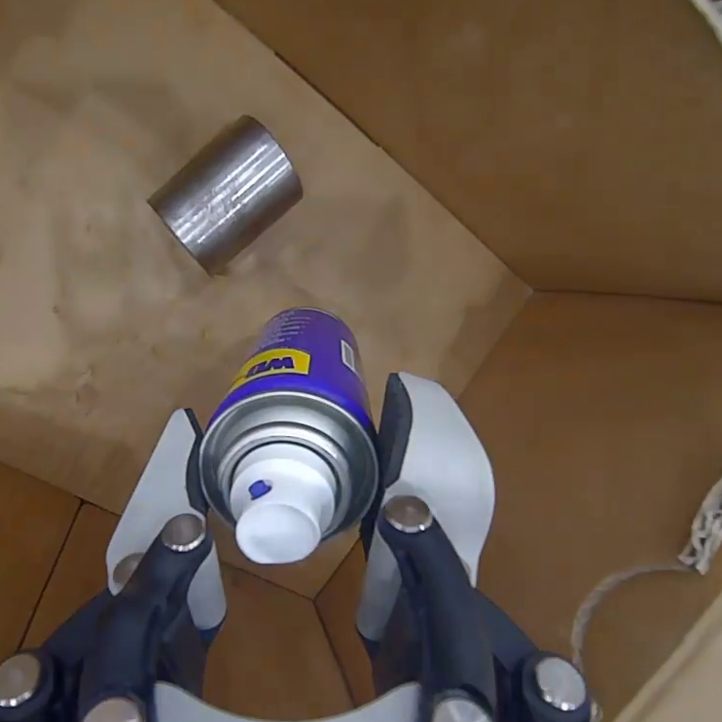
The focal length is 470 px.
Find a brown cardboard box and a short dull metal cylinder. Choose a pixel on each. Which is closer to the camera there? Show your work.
Brown cardboard box: at (673, 170), depth ≈ 12.5 cm
Short dull metal cylinder: at (226, 195), depth ≈ 18.3 cm
Compare the depths: 12.5 < 18.3
Closer: brown cardboard box
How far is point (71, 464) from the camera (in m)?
0.23
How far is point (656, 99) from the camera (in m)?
0.11
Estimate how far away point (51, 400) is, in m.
0.22
